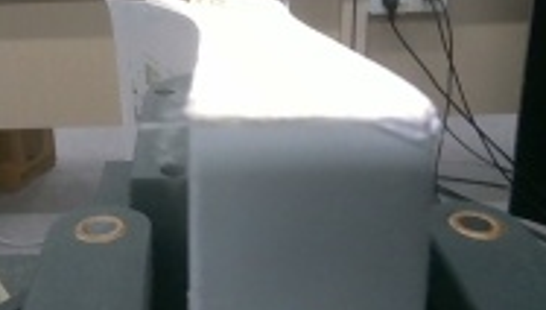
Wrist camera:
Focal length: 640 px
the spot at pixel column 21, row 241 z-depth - 164.3 centimetres
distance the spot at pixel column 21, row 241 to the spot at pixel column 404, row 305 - 172.8 centimetres
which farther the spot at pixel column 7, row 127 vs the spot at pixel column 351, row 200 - The spot at pixel column 7, row 127
